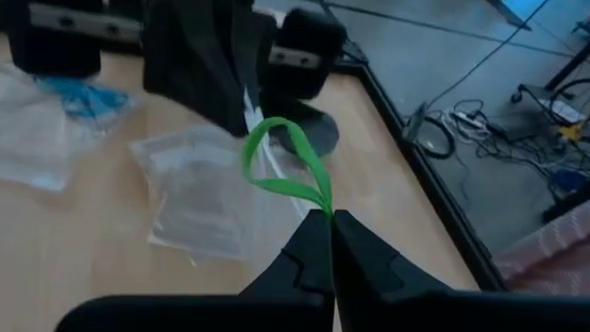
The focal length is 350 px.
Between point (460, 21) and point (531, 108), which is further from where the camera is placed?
point (460, 21)

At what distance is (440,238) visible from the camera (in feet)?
1.382

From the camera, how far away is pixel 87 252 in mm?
279

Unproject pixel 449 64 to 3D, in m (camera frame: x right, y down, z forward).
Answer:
(1.185, -0.781, 2.659)

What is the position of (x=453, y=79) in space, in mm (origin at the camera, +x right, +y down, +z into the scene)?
(1151, -629, 2513)

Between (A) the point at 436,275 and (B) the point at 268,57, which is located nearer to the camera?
(B) the point at 268,57

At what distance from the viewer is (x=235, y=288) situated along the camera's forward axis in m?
0.300

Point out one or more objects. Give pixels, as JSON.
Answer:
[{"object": "green rubber band", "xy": [284, 160]}]

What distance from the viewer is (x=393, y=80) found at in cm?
221.4

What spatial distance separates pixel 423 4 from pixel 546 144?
1941 millimetres

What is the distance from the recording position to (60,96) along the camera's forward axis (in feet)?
1.201

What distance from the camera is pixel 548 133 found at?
223.6 cm

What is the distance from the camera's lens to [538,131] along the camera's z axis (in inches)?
89.56

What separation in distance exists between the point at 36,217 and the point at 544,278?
1.070 m

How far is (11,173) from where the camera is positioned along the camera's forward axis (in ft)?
0.978

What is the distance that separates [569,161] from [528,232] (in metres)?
0.830

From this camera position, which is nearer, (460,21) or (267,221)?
(267,221)

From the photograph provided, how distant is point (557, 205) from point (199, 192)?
1.892 metres
